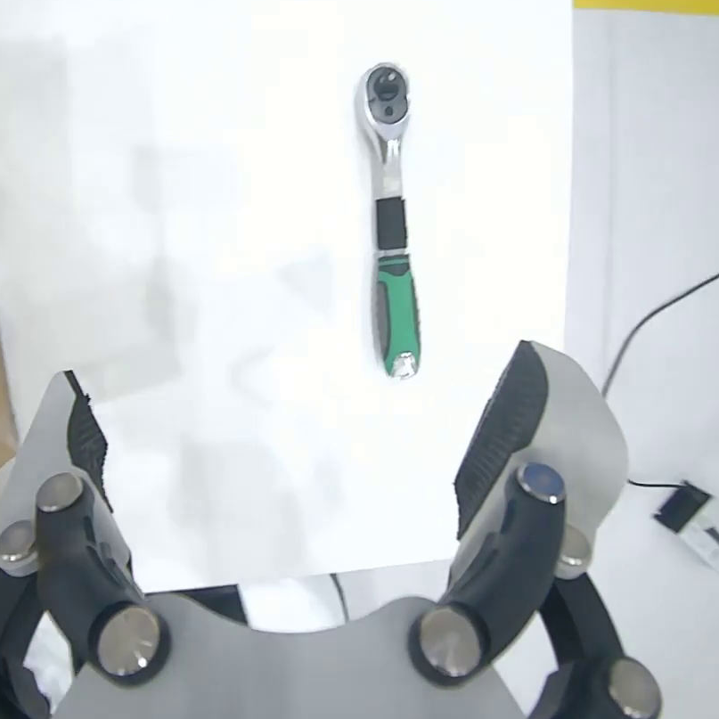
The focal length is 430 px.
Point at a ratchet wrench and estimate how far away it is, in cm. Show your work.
Pixel: (383, 88)
Edges: (381, 63), (395, 377)
Size in the image = √((395 - 381)² + (377 - 63)²) = 314 px
Physical size ≈ 20.2 cm
Distance from the camera = focal length · physical size / size in the image = 430 · 20.2 / 314 = 27.7 cm
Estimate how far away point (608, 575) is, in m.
1.127
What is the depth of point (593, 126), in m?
0.957
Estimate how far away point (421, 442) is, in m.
0.334
